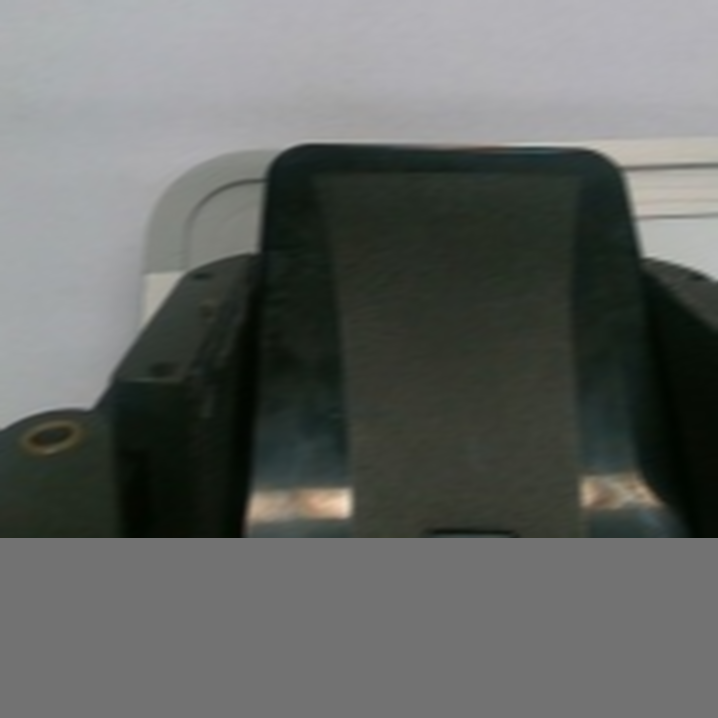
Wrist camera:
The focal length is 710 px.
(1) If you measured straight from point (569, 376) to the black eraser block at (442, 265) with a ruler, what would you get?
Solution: 0.8 inches
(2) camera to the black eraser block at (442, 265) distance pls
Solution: 3.4 inches
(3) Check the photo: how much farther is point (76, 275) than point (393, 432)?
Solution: 2.3 inches
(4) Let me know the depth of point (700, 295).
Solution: 3.2 inches
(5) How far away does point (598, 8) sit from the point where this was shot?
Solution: 6.8 inches
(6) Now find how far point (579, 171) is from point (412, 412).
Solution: 1.6 inches
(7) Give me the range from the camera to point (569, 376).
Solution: 3.1 inches
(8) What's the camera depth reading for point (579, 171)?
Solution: 3.7 inches
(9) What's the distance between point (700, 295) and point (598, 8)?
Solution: 4.5 inches
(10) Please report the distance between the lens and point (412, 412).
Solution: 3.0 inches
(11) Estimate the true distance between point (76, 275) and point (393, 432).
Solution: 3.2 inches
